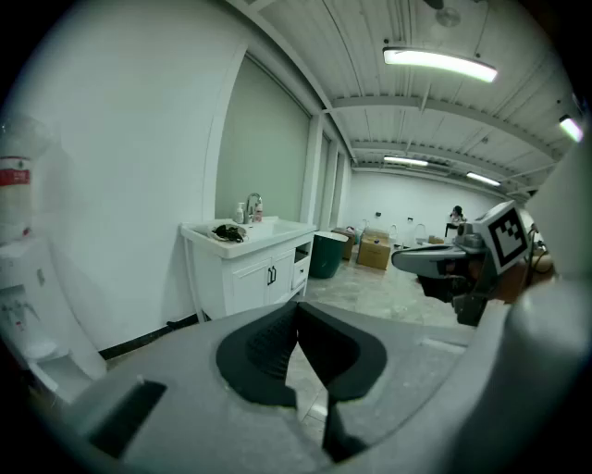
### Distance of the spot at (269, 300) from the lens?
~0.91m

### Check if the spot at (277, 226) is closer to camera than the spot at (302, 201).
Yes

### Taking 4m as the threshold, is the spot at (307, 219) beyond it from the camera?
No

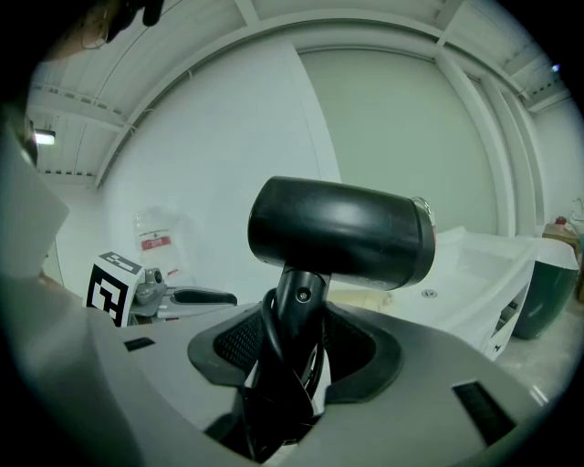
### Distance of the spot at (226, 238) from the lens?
~0.75m

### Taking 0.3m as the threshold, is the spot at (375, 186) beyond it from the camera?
Yes

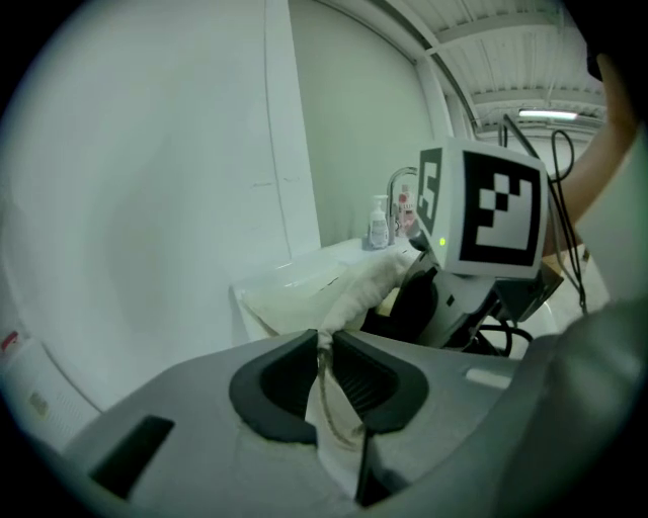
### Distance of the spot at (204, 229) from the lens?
~0.27m

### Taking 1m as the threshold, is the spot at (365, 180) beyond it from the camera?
No

